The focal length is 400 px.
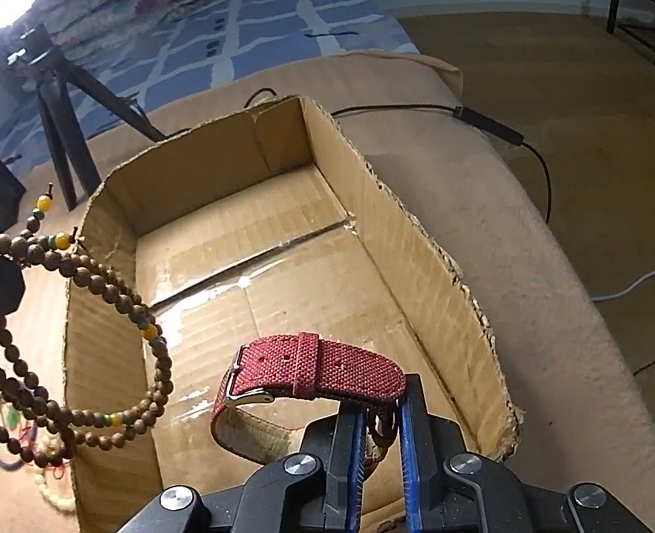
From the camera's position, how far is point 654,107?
31.80 inches

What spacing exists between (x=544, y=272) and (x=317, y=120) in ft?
0.57

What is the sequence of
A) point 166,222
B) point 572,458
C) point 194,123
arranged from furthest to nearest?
point 194,123
point 166,222
point 572,458

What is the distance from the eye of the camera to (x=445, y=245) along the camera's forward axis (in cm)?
24.5

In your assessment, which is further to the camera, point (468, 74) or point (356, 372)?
point (468, 74)

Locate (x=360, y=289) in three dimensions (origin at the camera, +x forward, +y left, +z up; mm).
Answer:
(226, -18, -13)

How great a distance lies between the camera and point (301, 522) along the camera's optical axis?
6.6 centimetres

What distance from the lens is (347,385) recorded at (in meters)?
0.10

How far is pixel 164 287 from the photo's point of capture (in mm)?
252

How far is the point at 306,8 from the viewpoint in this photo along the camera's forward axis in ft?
2.16

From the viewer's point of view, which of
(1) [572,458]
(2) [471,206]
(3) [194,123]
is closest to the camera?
(1) [572,458]

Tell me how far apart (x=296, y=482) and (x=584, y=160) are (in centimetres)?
89.7

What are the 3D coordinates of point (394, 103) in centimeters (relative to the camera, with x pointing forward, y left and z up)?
(35.6, -6.0, 15.5)

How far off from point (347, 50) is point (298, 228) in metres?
0.34

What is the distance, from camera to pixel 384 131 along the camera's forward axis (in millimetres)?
328

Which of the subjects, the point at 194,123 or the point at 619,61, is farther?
the point at 619,61

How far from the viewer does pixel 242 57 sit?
1.735ft

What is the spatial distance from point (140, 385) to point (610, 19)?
1.87 meters

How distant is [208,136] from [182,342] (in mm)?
142

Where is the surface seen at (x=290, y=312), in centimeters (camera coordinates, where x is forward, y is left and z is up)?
(22.5, 2.1, -2.5)

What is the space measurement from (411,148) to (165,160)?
0.19 meters

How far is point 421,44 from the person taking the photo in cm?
116.9

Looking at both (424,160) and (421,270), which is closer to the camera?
(421,270)
